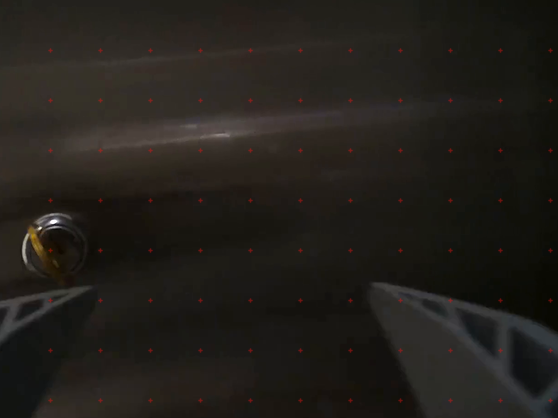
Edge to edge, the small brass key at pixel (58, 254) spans 2.0cm.
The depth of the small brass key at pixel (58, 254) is 13.5cm.
